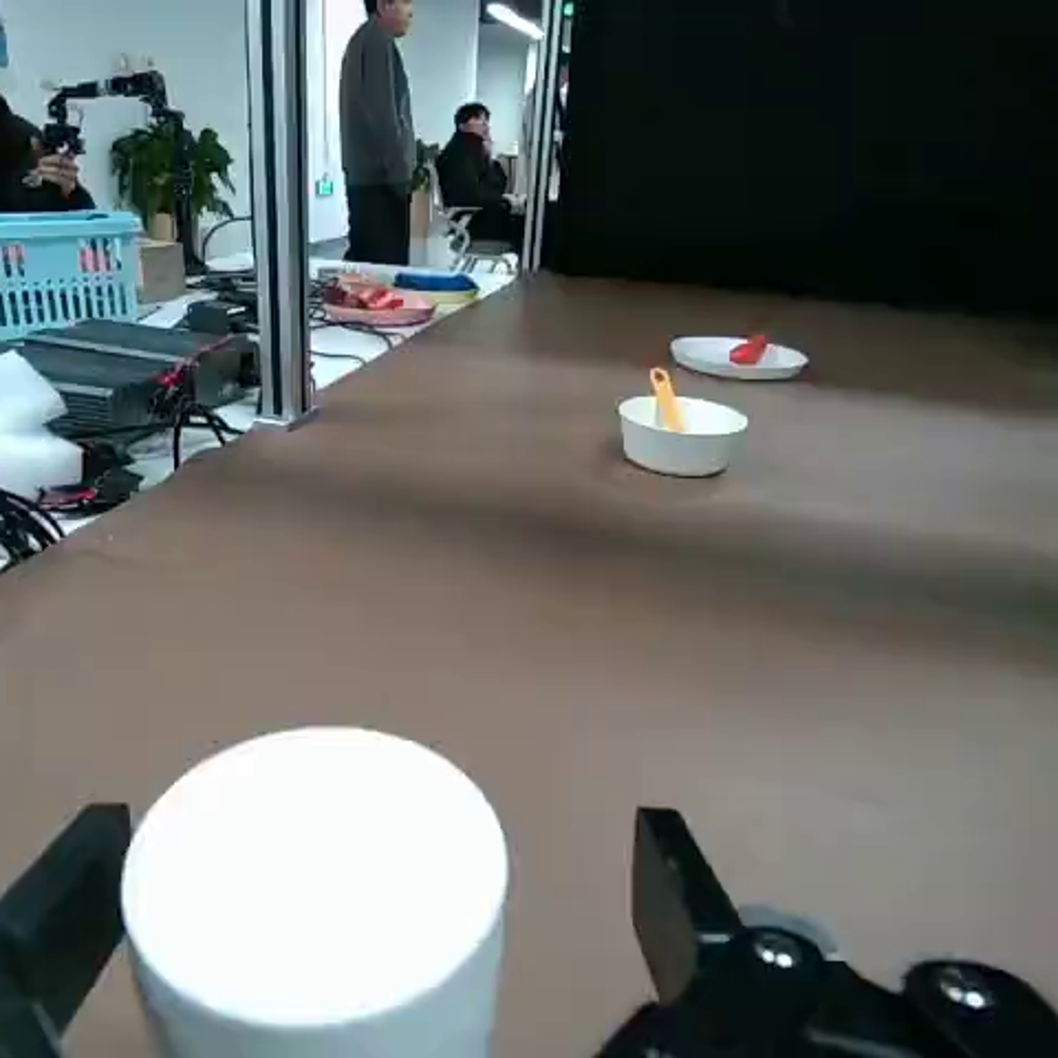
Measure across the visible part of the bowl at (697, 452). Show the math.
True size ≈ 10.2 cm
Edges: (622, 430), (736, 442)
Apparent size = √((736 - 622)² + (442 - 430)²) = 115 px
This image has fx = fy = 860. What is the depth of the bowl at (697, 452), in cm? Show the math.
Distance from the camera = focal length × true size / apparent size = 860 × 10.2 / 115 = 76.3 cm
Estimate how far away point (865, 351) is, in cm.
129.4
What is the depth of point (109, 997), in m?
0.299
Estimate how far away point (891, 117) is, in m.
1.569
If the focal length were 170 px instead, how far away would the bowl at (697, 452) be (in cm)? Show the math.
Distance from the camera = focal length × true size / apparent size = 170 × 10.2 / 115 = 15.1 cm
